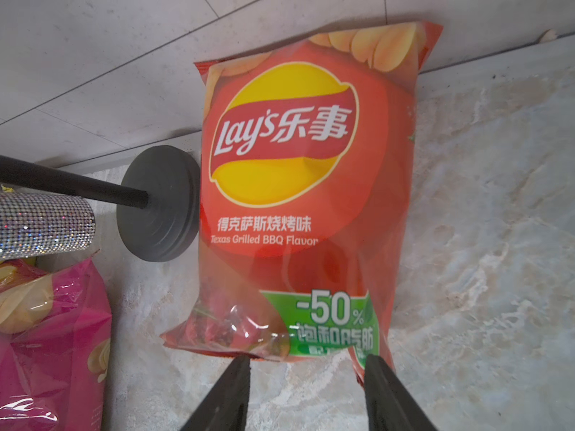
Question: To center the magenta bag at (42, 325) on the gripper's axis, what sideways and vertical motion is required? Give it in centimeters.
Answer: Left: 23.4 centimeters, down: 7.8 centimeters.

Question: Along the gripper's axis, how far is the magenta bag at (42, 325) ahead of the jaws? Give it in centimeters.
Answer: 8.9 centimeters.

